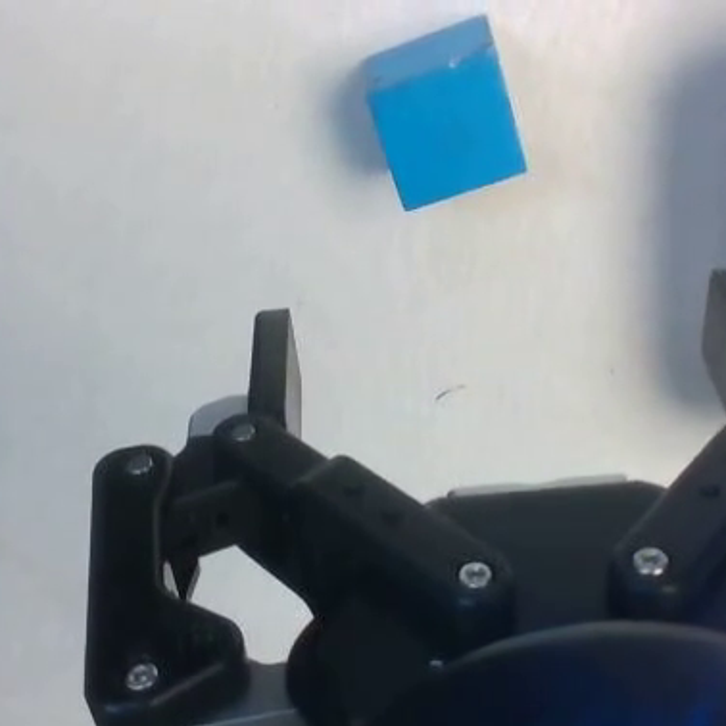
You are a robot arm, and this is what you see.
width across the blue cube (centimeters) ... 5.0
